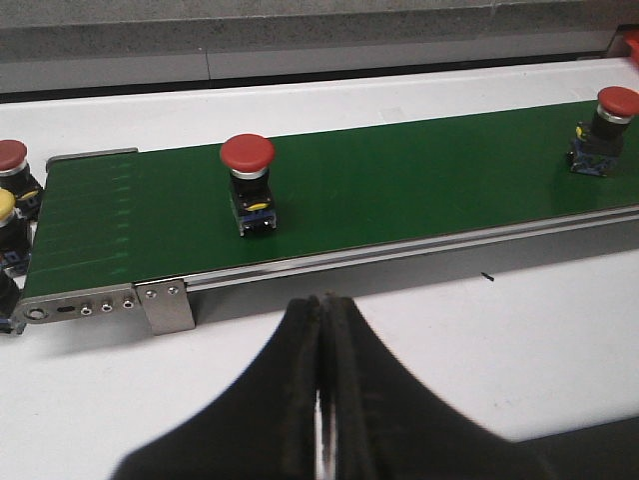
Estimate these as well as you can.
Is the width of the red-capped button @ <247, 152> shorter than 2 centimeters?
A: No
B: Yes
Answer: A
Moving the red round-capped button @ <12, 149> toward the red-capped button @ <247, 152>: is that a move to the left or to the right in this view?
A: right
B: left
Answer: A
Given the red-capped button @ <247, 152>, is the yellow button @ <7, 200> left or right of it in the image?
A: right
B: left
Answer: B
